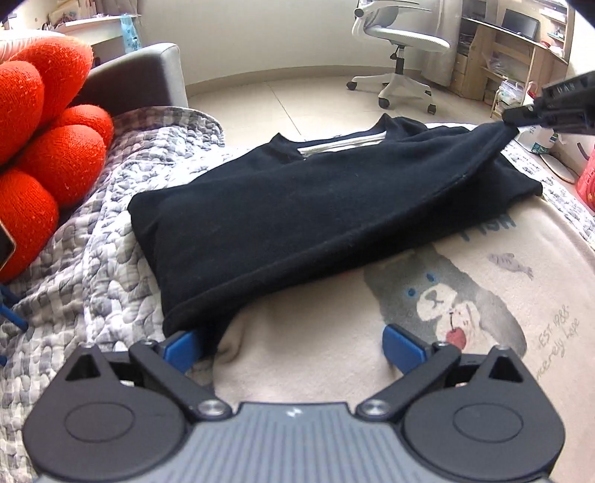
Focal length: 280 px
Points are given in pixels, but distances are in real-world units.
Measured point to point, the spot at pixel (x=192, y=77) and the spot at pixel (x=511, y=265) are 6.7 feet apart.
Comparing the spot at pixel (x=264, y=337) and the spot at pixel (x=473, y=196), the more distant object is the spot at pixel (x=473, y=196).
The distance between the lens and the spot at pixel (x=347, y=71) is 5.6 feet.
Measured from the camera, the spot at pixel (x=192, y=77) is 4.9 feet away.
